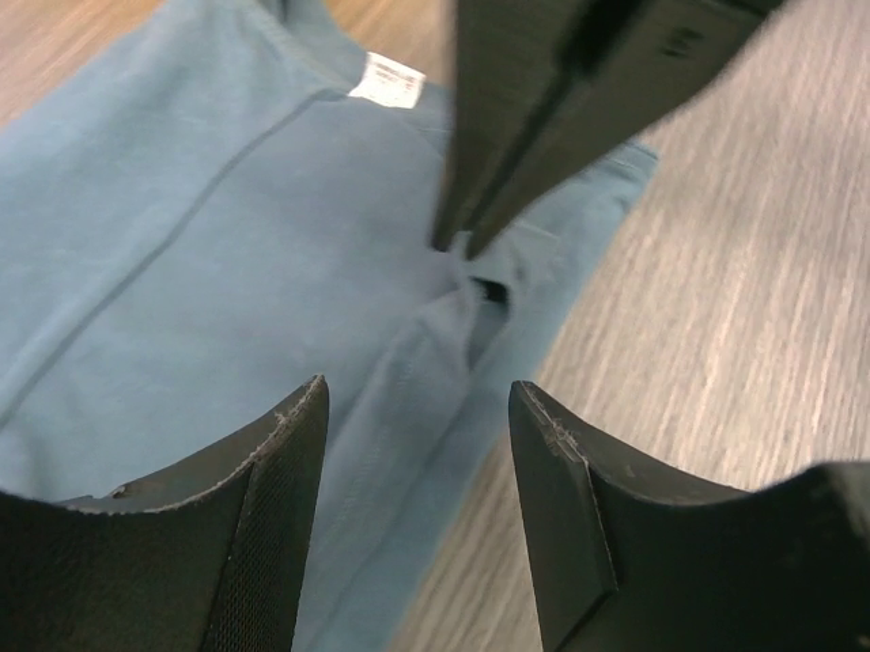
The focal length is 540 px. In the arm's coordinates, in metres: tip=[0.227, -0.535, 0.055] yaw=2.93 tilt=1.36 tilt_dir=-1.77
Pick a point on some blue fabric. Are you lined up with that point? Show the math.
Blue fabric: pixel (215, 216)
Spot straight below the gripper: (429, 430)
Gap right in the picture ≈ -0.082 m
Gap up in the picture ≈ 0.083 m
Picture right, in the arm's axes = (cos(yaw), sin(yaw)) = (cos(2.93), sin(2.93)) = (-0.978, 0.210)
Picture up, in the arm's axes = (-sin(yaw), cos(yaw)) = (-0.210, -0.978)
Move = gap right × picture right + gap up × picture up = -0.082 × (-0.978, 0.210) + 0.083 × (-0.210, -0.978) = (0.063, -0.098) m
New position = tip + move = (0.227, -0.535) + (0.063, -0.098) = (0.290, -0.633) m
Length of the move = √(0.063² + (-0.098)²) = 0.117 m
Lined up (within 0.02 m)? 0.117 ≥ 0.02, so no
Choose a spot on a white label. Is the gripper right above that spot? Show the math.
White label: pixel (390, 84)
Spot straight below the gripper: (429, 430)
Gap right in the picture ≈ -0.016 m
Gap up in the picture ≈ 0.156 m
Picture right, in the arm's axes = (cos(yaw), sin(yaw)) = (cos(2.93), sin(2.93)) = (-0.978, 0.210)
Picture up, in the arm's axes = (-sin(yaw), cos(yaw)) = (-0.210, -0.978)
Move = gap right × picture right + gap up × picture up = -0.016 × (-0.978, 0.210) + 0.156 × (-0.210, -0.978) = (-0.017, -0.156) m
New position = tip + move = (0.227, -0.535) + (-0.017, -0.156) = (0.210, -0.691) m
Length of the move = √((-0.017)² + (-0.156)²) = 0.157 m
Lined up (within 0.02 m)? 0.157 ≥ 0.02, so no
